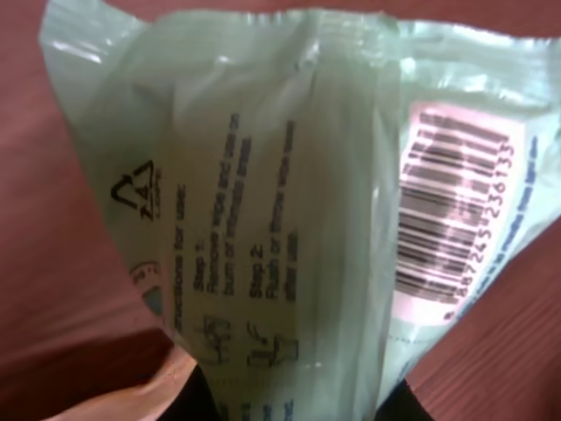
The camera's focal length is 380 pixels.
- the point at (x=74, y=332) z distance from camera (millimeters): 198
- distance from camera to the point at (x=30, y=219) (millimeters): 186
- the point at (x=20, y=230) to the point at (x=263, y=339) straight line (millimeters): 173
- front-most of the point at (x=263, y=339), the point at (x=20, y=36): point at (x=263, y=339)
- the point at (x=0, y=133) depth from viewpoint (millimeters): 178
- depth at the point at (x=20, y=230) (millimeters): 185
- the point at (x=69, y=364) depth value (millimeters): 199
